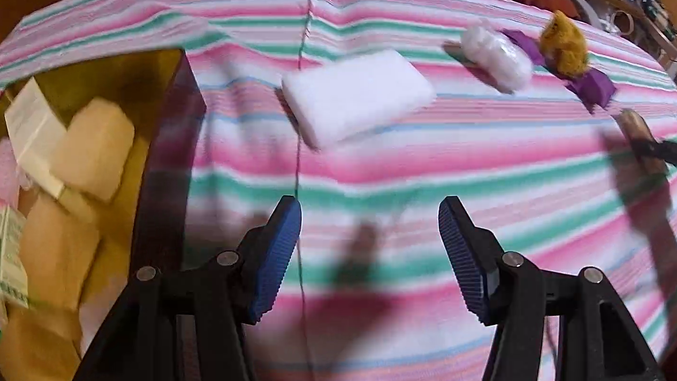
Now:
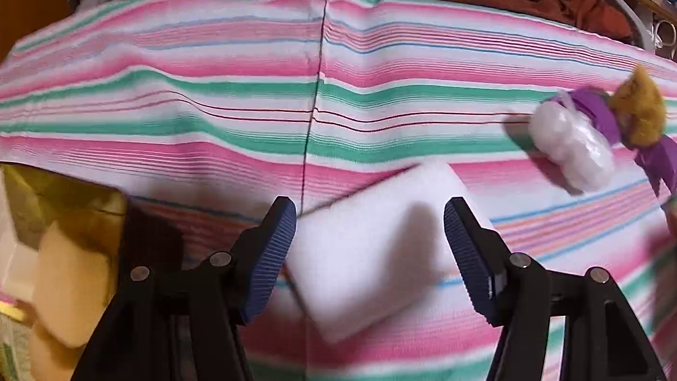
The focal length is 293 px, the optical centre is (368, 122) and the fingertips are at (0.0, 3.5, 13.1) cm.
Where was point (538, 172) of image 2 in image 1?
[470, 74]
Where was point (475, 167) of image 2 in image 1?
[419, 66]
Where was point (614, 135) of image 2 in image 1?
[539, 59]
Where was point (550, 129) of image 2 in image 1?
[475, 41]
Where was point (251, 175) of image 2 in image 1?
[260, 63]
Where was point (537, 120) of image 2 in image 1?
[465, 38]
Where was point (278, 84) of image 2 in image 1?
[279, 19]
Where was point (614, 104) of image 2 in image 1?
[542, 44]
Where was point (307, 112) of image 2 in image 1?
[301, 33]
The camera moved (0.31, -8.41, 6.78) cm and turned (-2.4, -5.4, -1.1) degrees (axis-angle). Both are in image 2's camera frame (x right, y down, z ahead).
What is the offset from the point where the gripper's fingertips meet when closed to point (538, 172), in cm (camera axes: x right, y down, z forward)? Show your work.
Match in image 1: (470, 74)
Lens distortion: too large to triangulate
Depth by eye ~ 17.2 cm
Right of the camera ~ 11.4 cm
Down from the camera ~ 3.3 cm
Offset = (right, down, depth) - fingertips = (11.4, 3.3, 17.2) - (0.0, 3.5, 13.1) = (11.4, -0.2, 4.1) cm
Between the fingers? no
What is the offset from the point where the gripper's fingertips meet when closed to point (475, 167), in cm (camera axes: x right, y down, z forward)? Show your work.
Match in image 1: (419, 66)
Lens distortion: small
Without the rotation = (419, 66) rotated by (2.4, 5.4, 1.1) degrees = (450, 53)
Shift in y = 53 - 167 = -114 px
Pixels from centre = 53 - 122 = -69 px
Depth = (focal length * move down - pixels from centre * move ahead) / shift = (293 * (-8.41) - (-69) * 6.78) / (-114) = (-2464.13 - (-467.82)) / (-114) = -1996.31 / (-114) = 17.5 cm
Right of the camera ~ 6.7 cm
Down from the camera ~ 2.8 cm
Offset = (right, down, depth) - fingertips = (6.7, 2.8, 17.5) - (0.0, 3.5, 13.1) = (6.7, -0.7, 4.4) cm
Between the fingers? no
